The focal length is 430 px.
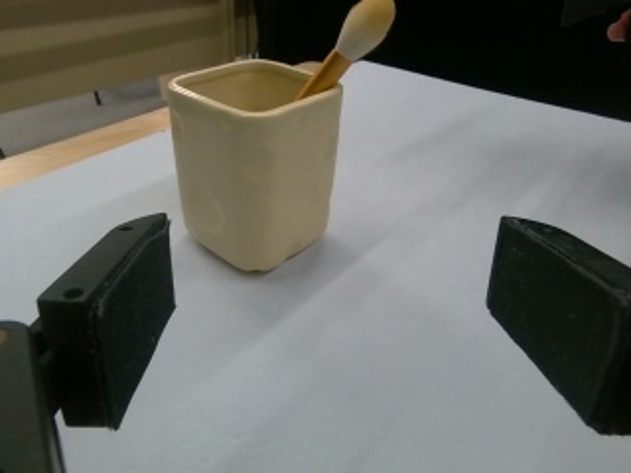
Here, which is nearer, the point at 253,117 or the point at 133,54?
the point at 253,117

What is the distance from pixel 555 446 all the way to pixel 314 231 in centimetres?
17.5

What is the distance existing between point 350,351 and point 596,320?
17.6 centimetres

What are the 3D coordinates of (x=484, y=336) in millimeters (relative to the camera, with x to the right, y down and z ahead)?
(98, 58, 256)

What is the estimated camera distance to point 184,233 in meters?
0.312

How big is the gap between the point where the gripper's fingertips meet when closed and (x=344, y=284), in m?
0.172

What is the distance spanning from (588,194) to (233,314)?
0.334 meters

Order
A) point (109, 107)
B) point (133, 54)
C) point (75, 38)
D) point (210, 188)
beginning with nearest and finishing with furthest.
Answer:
point (210, 188), point (75, 38), point (133, 54), point (109, 107)

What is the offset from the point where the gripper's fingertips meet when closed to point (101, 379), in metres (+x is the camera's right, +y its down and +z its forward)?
(-0.037, 0.021, -0.046)

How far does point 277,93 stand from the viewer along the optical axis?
29.2cm

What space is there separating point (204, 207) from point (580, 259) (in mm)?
219

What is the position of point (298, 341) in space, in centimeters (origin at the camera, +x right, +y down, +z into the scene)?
(-1.0, 5.9, 24.1)

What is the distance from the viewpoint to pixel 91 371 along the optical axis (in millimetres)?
65

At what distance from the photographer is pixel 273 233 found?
0.257m

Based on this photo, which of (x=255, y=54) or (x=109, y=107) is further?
(x=109, y=107)

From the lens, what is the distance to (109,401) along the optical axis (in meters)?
0.067

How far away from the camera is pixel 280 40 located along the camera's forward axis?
1.538 meters

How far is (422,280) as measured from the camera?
290 mm

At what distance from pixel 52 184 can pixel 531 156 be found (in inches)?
18.02

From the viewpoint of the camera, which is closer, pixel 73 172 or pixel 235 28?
pixel 73 172

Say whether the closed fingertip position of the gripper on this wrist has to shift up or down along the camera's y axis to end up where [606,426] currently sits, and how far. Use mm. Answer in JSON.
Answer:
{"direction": "down", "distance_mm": 29}

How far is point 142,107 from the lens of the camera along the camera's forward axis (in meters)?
2.257

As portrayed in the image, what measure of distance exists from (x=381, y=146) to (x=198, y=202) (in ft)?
0.801

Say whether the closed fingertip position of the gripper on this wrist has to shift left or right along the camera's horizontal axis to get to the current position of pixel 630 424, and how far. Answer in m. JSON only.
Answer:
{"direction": "right", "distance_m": 0.048}

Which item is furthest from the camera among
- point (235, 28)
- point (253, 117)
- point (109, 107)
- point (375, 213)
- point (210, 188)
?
point (109, 107)

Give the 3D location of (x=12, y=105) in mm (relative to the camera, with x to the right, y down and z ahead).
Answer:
(-1001, -435, 1343)

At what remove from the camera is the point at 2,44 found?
4.103 ft
